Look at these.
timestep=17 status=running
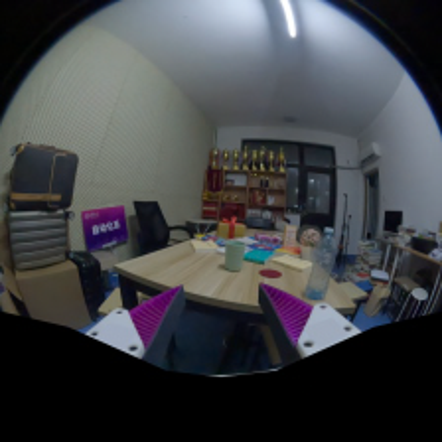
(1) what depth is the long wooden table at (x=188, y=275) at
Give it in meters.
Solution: 0.58
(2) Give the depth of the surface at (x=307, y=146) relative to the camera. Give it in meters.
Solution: 3.52
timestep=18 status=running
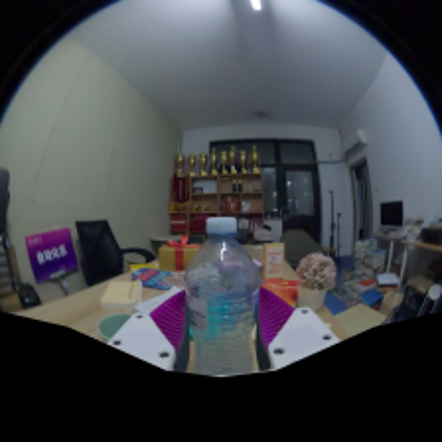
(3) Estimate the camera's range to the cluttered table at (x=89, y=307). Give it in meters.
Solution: 0.34
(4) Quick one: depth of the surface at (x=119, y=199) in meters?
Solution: 1.99
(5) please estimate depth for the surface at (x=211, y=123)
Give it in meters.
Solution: 3.36
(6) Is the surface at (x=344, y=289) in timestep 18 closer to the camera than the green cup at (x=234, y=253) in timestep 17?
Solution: No
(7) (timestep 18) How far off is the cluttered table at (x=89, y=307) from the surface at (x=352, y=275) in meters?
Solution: 2.64
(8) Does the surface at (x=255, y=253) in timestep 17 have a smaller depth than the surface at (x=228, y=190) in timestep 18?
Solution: Yes
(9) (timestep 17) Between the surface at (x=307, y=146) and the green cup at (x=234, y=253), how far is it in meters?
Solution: 3.97
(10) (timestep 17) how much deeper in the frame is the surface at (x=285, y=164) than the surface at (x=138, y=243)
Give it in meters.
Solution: 1.75
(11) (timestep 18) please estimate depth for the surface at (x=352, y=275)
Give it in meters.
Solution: 1.75
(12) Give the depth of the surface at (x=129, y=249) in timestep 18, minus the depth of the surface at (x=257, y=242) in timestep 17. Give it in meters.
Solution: 0.36
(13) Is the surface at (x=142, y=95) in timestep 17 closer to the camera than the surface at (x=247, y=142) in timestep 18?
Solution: Yes
